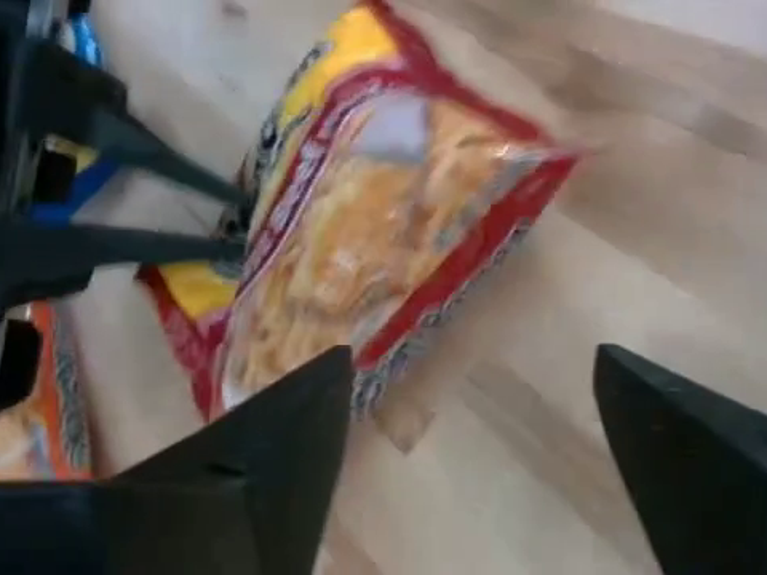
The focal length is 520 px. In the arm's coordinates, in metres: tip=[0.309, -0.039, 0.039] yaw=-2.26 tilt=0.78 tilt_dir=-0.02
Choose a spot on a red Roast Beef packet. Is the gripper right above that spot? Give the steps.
Red Roast Beef packet: pixel (392, 208)
Spot straight below the gripper: (553, 380)
Error right in the picture ≈ -0.024 m
Error up in the picture ≈ 0.041 m
Picture right, in the arm's axes = (cos(yaw), sin(yaw)) = (cos(-2.26), sin(-2.26)) = (-0.636, -0.772)
Picture up, in the arm's axes = (-sin(yaw), cos(yaw)) = (0.772, -0.636)
Move = error right × picture right + error up × picture up = -0.024 × (-0.636, -0.772) + 0.041 × (0.772, -0.636) = (0.047, -0.008) m
Goal = tip + move = (0.309, -0.039) + (0.047, -0.008) = (0.356, -0.047) m
Distance to move = √(0.047² + (-0.008)²) = 0.048 m
Lined up (within 0.02 m)? 0.048 ≥ 0.02, so no
